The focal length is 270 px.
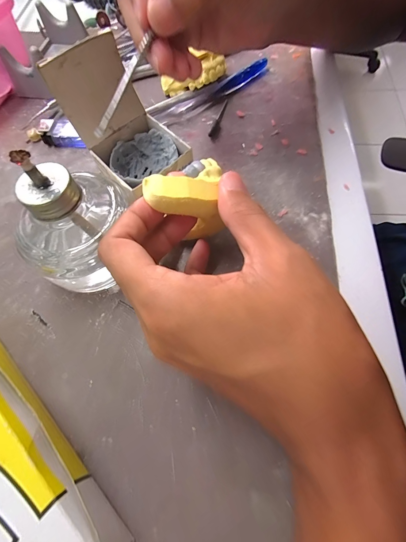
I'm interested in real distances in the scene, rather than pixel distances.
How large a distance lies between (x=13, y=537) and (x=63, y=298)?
11.9 centimetres

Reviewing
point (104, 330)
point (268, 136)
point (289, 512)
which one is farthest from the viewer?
point (268, 136)

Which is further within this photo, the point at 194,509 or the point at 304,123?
the point at 304,123

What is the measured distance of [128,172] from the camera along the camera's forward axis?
214 mm

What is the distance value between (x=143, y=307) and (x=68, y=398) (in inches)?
3.82

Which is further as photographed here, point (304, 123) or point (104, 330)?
point (304, 123)

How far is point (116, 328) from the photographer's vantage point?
17.3cm

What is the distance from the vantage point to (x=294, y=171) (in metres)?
0.22

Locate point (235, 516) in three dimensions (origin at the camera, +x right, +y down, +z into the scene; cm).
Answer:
(1.6, 12.0, 13.0)

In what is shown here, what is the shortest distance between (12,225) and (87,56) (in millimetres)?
134

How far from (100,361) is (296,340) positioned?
123 mm

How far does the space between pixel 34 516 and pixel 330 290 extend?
0.496 feet

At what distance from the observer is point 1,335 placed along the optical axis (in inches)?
6.97

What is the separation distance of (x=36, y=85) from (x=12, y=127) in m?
0.05

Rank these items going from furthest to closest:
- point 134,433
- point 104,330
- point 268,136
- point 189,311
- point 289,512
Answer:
point 268,136 → point 104,330 → point 134,433 → point 289,512 → point 189,311

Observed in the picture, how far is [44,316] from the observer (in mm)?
180

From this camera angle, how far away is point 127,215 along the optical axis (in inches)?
5.16

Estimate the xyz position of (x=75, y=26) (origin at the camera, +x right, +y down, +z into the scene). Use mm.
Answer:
(-140, -269, 294)

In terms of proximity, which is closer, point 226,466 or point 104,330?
point 226,466

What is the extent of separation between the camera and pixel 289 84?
26.5cm

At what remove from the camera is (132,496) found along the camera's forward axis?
0.14 meters

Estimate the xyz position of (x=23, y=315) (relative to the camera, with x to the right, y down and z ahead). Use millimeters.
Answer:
(-122, 30, 181)

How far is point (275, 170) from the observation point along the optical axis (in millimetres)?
219
